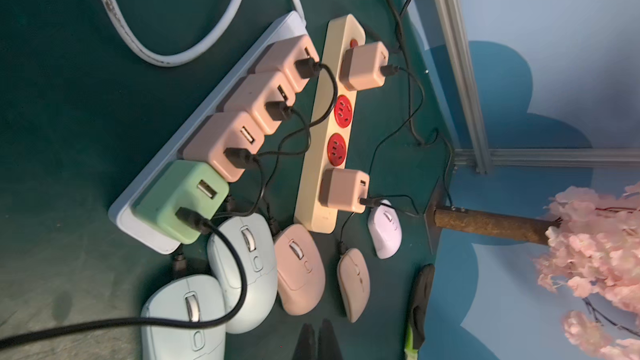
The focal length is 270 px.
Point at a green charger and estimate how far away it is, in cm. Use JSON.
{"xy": [190, 186], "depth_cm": 14.8}
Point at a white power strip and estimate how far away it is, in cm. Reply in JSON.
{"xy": [287, 26], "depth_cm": 24.9}
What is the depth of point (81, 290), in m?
0.169
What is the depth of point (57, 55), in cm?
15.5
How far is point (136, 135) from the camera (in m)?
0.186
